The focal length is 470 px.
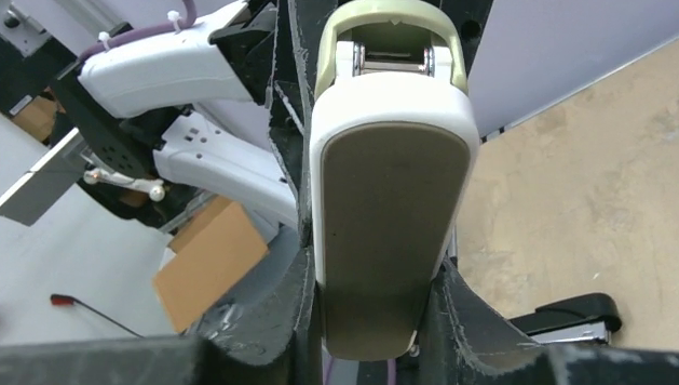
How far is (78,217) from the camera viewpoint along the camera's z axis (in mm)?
2861

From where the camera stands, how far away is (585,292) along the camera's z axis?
1.304 feet

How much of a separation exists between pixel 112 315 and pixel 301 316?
2953 millimetres

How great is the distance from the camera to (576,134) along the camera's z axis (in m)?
0.54

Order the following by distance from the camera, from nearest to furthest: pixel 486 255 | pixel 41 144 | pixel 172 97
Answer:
pixel 172 97 → pixel 486 255 → pixel 41 144

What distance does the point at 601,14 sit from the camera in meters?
0.58

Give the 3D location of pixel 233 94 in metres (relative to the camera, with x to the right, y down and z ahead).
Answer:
(-0.076, -0.071, 0.351)

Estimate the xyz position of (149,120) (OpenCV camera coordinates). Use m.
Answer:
(-0.180, -0.069, 0.466)

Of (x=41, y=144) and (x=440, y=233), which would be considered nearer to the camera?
(x=440, y=233)

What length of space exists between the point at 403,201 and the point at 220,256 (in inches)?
30.92

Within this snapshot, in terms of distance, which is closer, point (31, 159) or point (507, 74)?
point (507, 74)

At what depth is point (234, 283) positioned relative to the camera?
81.2cm

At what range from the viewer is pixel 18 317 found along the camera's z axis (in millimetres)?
2361

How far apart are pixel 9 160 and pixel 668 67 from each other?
309.3 cm

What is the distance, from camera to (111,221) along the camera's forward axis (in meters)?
3.00

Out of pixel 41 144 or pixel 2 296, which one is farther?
pixel 41 144

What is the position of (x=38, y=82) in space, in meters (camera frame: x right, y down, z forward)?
(-0.658, -0.240, 1.086)

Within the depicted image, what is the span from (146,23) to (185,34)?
0.40 metres

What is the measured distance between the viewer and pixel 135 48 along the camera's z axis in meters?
0.39

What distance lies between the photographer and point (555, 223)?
0.47 m

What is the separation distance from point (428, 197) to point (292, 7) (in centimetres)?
10.4

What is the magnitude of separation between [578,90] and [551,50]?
0.07m

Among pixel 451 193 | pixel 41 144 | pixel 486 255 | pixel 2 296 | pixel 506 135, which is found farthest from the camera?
pixel 41 144
